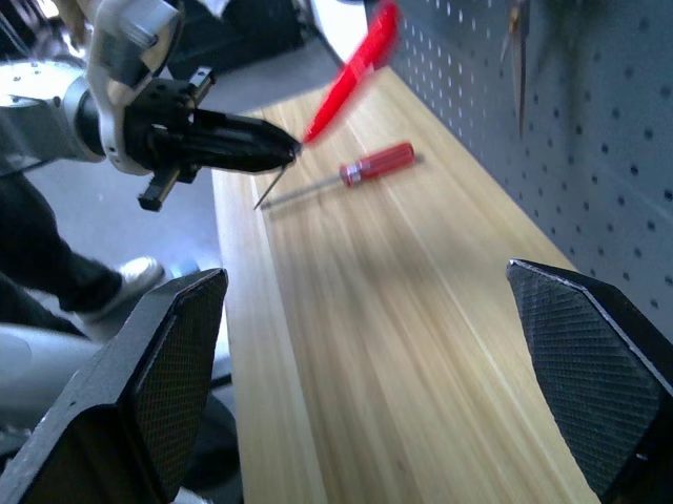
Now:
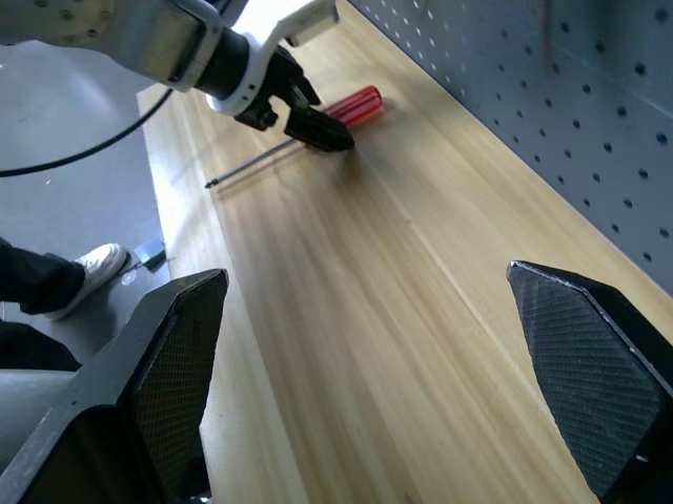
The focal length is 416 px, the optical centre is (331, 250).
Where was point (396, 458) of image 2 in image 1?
[394, 433]
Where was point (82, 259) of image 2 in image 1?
[121, 269]
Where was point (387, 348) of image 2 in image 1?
[396, 348]
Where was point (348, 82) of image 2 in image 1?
[388, 137]
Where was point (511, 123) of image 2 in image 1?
[517, 183]
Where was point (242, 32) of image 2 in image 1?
moved
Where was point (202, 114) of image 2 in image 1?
hidden
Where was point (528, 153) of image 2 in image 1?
[529, 208]
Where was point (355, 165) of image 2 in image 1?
[386, 203]
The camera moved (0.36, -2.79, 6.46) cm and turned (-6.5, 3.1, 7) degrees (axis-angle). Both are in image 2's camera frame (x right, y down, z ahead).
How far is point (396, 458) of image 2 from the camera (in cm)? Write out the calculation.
In image 1: (394, 433)
Lens distortion: small
Without the rotation = (394, 433) rotated by (6.5, -3.1, -7) degrees = (387, 371)
Disparity in y = 371 - 458 = -87 px
Pixels from centre = 371 - 250 = 121 px
Depth = (focal length * move down - pixels from centre * move ahead) / disparity = (416 * (-2.79) - 121 * 6.46) / (-87) = (-1160.64 - 781.66) / (-87) = -1942.3 / (-87) = 22.3 cm
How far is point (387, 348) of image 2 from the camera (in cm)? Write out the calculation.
In image 1: (396, 348)
Lens distortion: small
Without the rotation = (396, 348) rotated by (6.5, -3.1, -7) degrees = (380, 292)
Disparity in y = 292 - 348 = -56 px
Pixels from centre = 292 - 250 = 42 px
Depth = (focal length * move down - pixels from centre * move ahead) / disparity = (416 * (-2.79) - 42 * 6.46) / (-56) = (-1160.64 - 271.32) / (-56) = -1431.96 / (-56) = 25.6 cm
